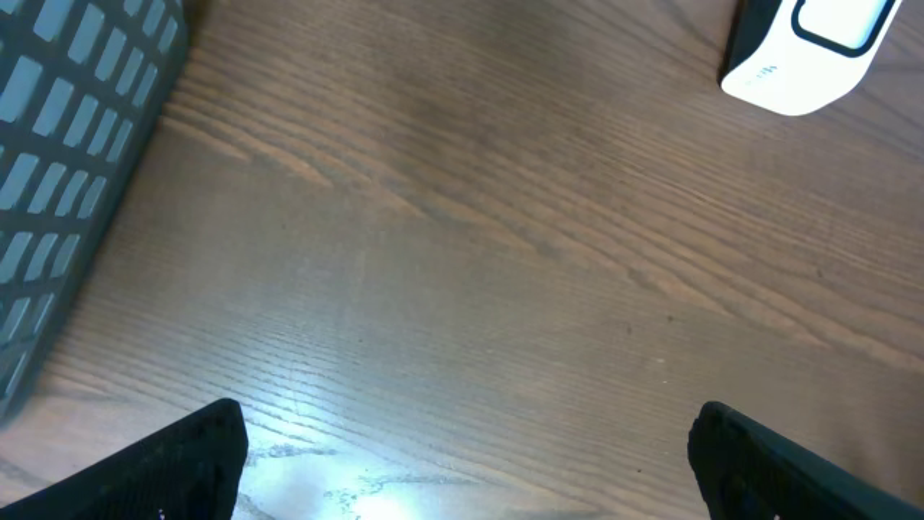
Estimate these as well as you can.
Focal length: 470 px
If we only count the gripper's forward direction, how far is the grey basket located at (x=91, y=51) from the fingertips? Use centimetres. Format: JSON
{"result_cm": 16.7}
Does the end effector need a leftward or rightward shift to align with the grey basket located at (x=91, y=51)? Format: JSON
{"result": "left"}
